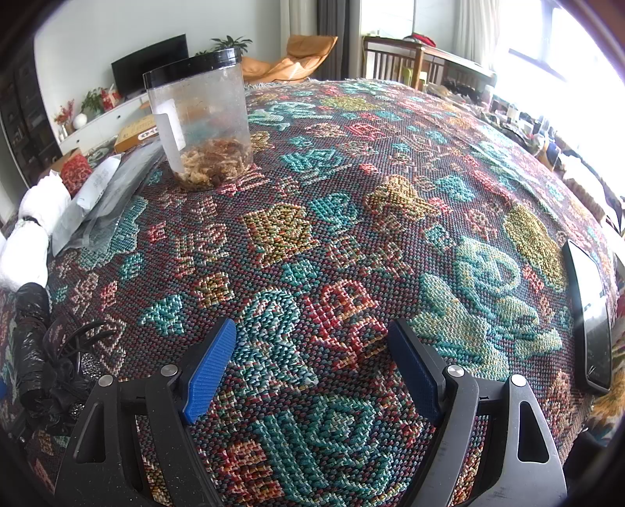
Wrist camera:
<question>How far off is the surface at (270, 222) from whoever took this picture? No need to be exact.</question>
<answer>Approximately 0.17 m.</answer>
<question>For this image, determine the depth of the surface at (376, 93). No need to be exact.</question>
<answer>Approximately 0.43 m.</answer>
<question>I want the one farther from the camera, the surface at (179, 206) or the surface at (215, 311).</question>
<answer>The surface at (179, 206).</answer>
<question>Where along the depth axis is the surface at (293, 66), counting from the camera? No need to be exact.</question>
<answer>Approximately 1.37 m.</answer>
<question>Camera distance of the surface at (351, 186)? No need to be exact.</question>
<answer>Approximately 0.19 m.</answer>
<question>Let me know whether the surface at (421, 146) is farther from the camera than 0.5 m. (Y/N)</question>
<answer>N.</answer>
<question>Find the distance between the surface at (215, 311) and the surface at (179, 206). No need to be exact.</question>
<answer>Approximately 0.12 m.</answer>
<question>How far is it from the surface at (270, 222) over to the surface at (376, 93)? No need to be exact.</question>
<answer>Approximately 0.46 m.</answer>
